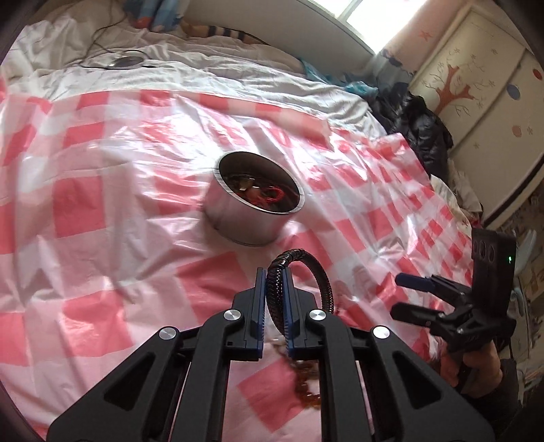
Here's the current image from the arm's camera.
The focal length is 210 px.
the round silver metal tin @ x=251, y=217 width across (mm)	80
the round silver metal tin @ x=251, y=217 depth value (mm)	184
